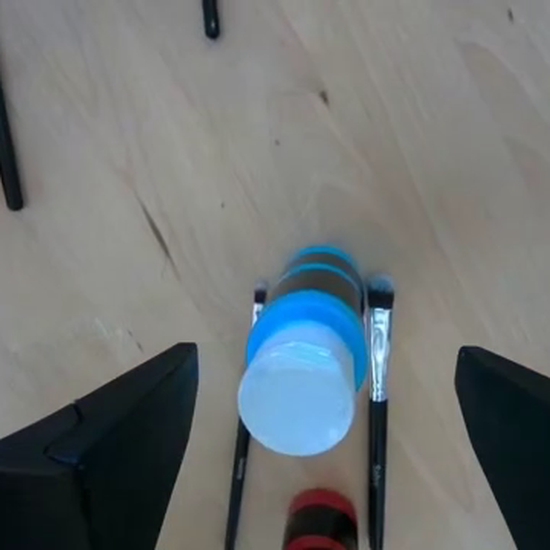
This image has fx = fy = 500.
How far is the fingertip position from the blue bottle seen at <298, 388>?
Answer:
8mm.
